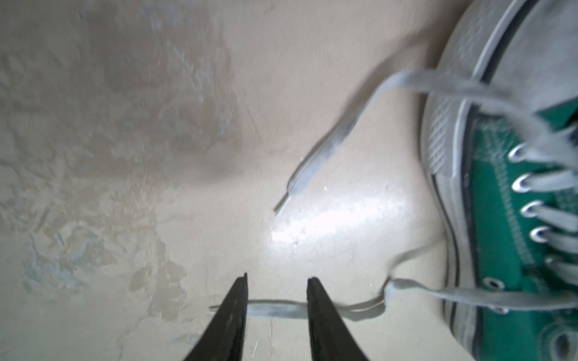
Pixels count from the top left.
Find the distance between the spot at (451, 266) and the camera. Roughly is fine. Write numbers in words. One hundred sixty-one millimetres.
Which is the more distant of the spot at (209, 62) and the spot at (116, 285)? The spot at (116, 285).
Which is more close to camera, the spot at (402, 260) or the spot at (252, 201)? The spot at (252, 201).
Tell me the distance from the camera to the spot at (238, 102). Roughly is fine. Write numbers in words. One hundred twenty-two millimetres.
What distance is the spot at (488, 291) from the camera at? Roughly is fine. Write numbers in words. One hundred twenty-eight millimetres.
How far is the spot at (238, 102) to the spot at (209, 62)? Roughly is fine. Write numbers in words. Twenty-five millimetres.
